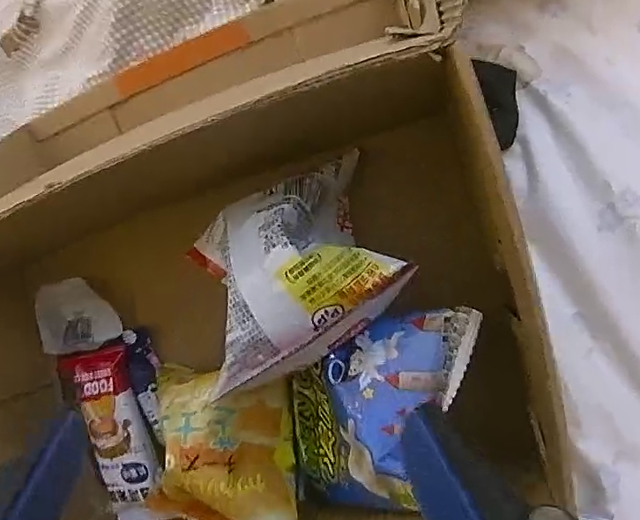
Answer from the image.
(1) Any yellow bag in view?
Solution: yes
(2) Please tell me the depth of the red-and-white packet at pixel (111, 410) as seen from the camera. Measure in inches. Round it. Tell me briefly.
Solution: Roughly 11 inches.
